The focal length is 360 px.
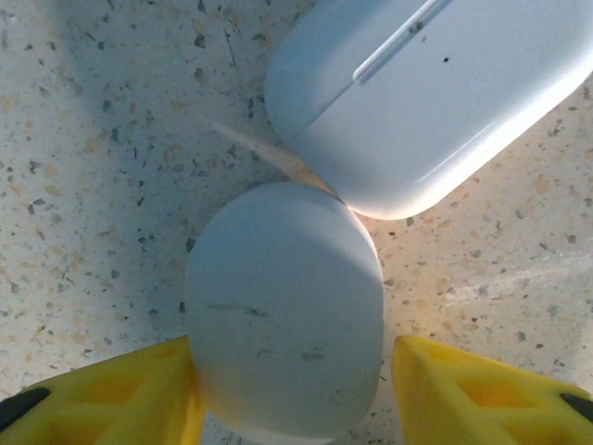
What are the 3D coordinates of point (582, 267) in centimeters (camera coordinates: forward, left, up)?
(9.1, -7.3, -1.2)

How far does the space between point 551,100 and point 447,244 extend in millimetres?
39

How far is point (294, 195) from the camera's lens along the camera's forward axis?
0.069m

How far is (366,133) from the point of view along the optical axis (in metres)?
0.065

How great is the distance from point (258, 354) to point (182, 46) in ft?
0.225

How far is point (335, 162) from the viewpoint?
71 mm

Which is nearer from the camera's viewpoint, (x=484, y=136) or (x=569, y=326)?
(x=484, y=136)

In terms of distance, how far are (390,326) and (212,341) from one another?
0.051 metres

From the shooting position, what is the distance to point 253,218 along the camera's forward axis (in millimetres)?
66

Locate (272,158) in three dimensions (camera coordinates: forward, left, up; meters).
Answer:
(0.087, 0.006, 0.015)

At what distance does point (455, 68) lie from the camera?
0.200 feet

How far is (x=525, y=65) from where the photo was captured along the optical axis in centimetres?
6.1

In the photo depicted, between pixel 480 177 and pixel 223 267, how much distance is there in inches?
2.50

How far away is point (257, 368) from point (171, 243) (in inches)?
1.69

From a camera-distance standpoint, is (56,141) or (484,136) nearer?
(484,136)

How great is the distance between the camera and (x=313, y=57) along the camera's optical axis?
63 mm

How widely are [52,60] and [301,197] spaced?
0.224 ft

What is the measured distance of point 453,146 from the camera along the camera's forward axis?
6.6cm

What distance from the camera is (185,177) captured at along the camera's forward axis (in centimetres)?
9.0

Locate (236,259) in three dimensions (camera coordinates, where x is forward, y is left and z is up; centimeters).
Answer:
(6.6, 1.1, -0.7)

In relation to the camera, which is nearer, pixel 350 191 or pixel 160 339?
pixel 350 191
